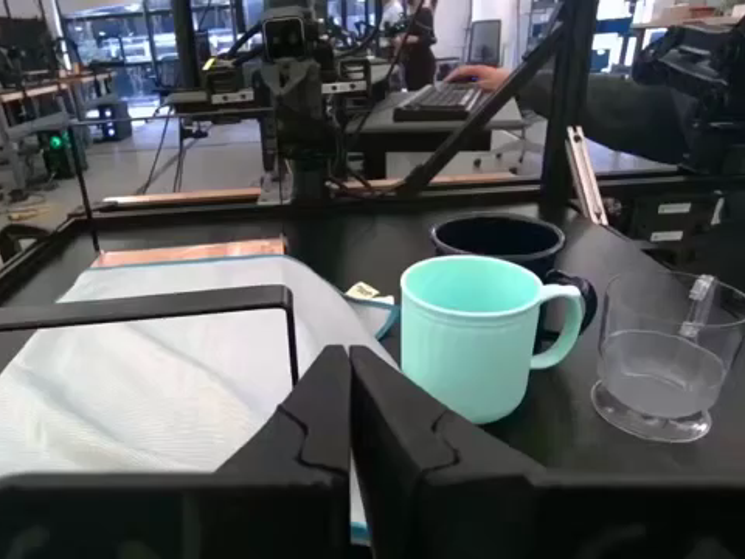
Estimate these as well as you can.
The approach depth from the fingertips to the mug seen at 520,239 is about 30 cm.
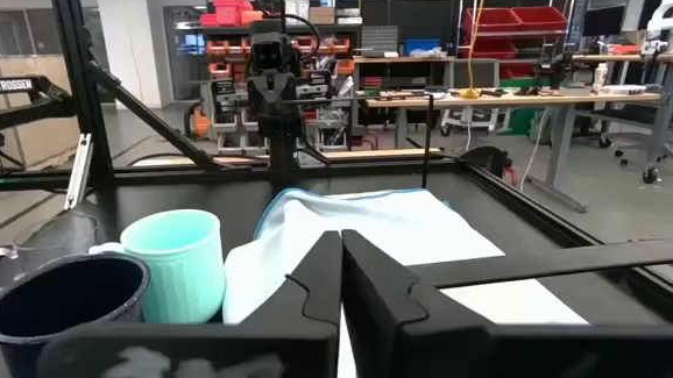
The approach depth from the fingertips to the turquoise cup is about 23 cm.
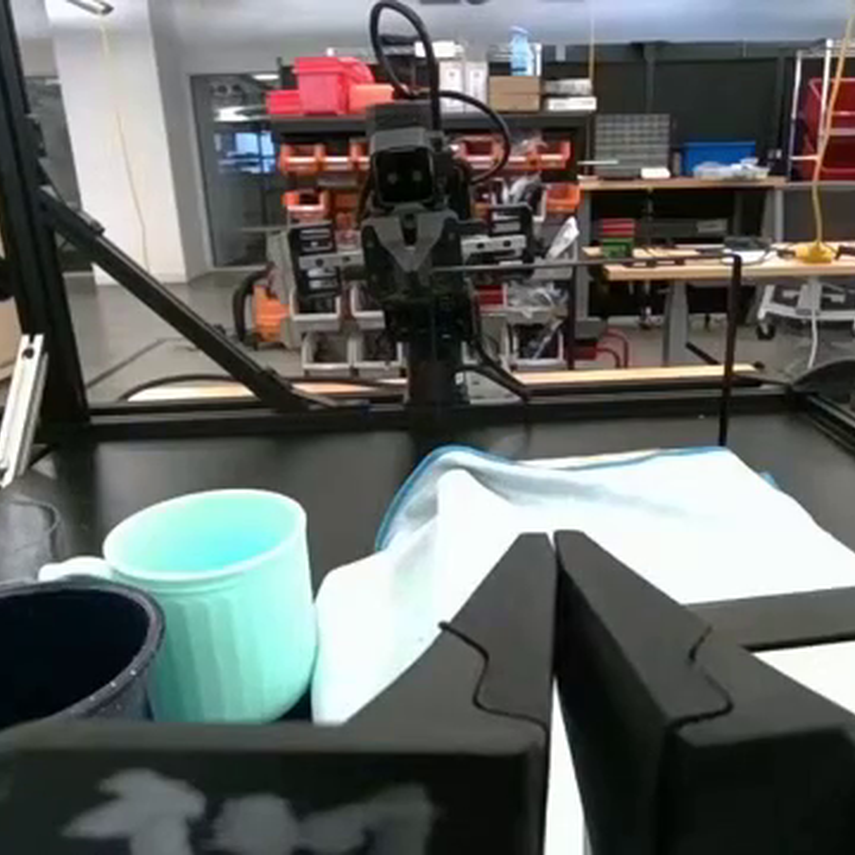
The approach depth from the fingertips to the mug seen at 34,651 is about 16 cm.
